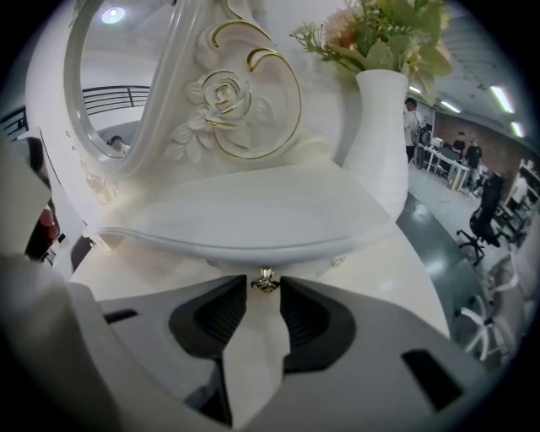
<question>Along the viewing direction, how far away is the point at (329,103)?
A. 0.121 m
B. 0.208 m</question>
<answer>A</answer>
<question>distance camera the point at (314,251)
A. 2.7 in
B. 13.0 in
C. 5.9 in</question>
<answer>A</answer>
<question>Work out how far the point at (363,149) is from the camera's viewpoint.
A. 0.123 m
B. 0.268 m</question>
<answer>A</answer>
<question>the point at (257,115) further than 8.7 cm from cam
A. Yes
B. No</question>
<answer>A</answer>
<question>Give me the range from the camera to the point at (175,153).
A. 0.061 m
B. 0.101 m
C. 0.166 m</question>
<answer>C</answer>
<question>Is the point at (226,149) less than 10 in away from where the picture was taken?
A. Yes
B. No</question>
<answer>A</answer>
